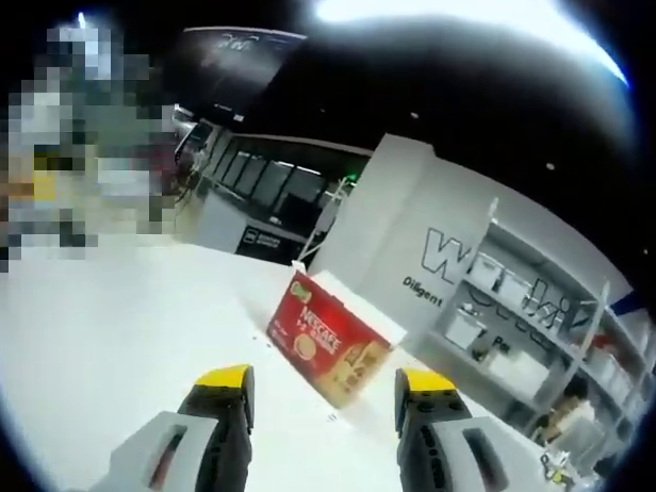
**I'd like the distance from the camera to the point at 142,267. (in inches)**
around 16.4 in

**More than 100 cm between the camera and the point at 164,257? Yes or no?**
no

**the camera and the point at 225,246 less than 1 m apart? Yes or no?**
no

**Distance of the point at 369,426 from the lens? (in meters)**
around 0.306 m

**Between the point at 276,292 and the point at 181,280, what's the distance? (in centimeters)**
around 40.9 cm

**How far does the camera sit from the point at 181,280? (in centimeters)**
around 49.8 cm

